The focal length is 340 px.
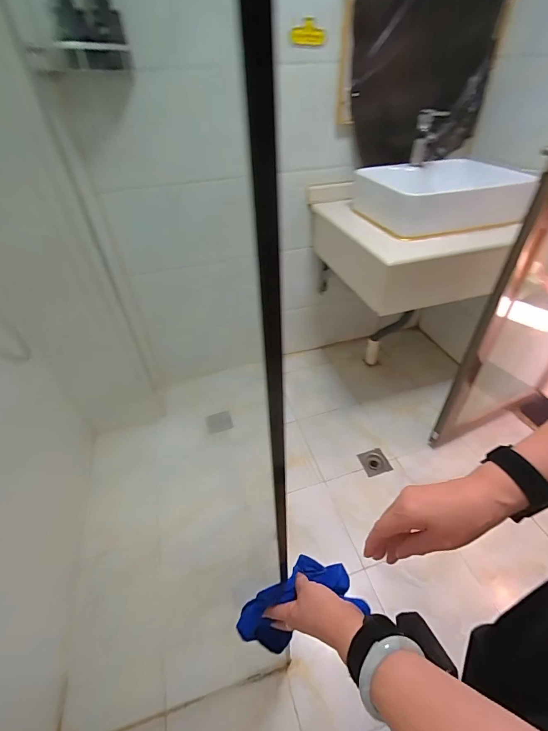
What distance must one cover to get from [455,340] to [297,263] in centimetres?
99.0

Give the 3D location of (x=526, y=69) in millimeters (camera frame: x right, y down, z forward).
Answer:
(838, -982, 1070)

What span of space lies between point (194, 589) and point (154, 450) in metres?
0.51

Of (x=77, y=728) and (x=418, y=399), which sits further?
(x=418, y=399)

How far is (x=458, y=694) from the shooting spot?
0.890 ft

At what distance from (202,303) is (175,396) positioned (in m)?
0.45

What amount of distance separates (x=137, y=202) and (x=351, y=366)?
1.19m

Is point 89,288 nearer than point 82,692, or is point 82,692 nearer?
point 82,692

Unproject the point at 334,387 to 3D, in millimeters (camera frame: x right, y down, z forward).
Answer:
(293, 106, 1635)

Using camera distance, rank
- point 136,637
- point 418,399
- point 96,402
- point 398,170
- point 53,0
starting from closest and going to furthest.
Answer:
point 53,0 → point 136,637 → point 398,170 → point 96,402 → point 418,399

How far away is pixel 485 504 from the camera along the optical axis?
1.022ft

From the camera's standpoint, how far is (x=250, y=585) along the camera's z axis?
1098 millimetres

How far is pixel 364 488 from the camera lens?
1267 mm

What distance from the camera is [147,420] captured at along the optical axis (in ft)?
4.88

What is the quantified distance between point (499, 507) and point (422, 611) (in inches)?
37.36

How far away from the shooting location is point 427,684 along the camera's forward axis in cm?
28.1

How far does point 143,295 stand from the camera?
4.403 ft

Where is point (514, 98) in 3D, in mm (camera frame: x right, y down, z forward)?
(847, -941, 1138)

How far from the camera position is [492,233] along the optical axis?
3.339ft

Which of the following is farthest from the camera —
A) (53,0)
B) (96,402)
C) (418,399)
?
(418,399)

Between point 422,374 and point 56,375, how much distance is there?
5.333ft

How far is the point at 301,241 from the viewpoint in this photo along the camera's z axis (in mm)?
1368

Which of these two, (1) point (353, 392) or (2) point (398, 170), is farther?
(1) point (353, 392)
